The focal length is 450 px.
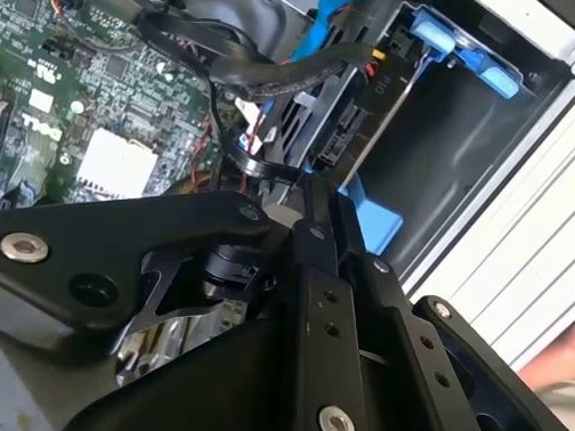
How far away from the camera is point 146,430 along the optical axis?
0.060 metres

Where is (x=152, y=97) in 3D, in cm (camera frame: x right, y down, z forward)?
(-9.1, -7.9, 30.8)

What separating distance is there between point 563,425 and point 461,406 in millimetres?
29

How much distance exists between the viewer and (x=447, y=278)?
402 millimetres

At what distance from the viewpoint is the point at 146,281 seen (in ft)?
0.311

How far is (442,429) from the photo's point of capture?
70 millimetres

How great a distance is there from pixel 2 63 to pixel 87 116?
0.058 metres

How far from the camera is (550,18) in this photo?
15.0cm

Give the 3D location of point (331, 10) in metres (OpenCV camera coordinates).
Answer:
(0.017, -0.077, 0.170)

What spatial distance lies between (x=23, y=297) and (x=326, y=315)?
51 millimetres

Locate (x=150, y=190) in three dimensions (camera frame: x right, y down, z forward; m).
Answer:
(-0.100, -0.018, 0.334)

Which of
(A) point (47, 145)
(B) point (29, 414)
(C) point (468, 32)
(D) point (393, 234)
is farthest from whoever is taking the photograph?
(A) point (47, 145)

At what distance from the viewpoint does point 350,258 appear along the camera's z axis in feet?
0.416

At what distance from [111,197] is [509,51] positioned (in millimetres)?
276

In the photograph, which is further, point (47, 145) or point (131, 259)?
point (47, 145)

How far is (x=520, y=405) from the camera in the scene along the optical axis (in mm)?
90

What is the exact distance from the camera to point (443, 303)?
0.389 feet

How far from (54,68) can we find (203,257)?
0.835 feet

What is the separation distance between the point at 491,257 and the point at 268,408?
36.8 centimetres

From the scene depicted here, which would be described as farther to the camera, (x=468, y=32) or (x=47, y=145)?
(x=47, y=145)

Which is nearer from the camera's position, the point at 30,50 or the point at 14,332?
the point at 14,332

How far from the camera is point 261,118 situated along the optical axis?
25.6 centimetres

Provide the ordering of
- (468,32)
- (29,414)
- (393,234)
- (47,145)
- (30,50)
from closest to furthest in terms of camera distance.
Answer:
(29,414) < (468,32) < (393,234) < (30,50) < (47,145)
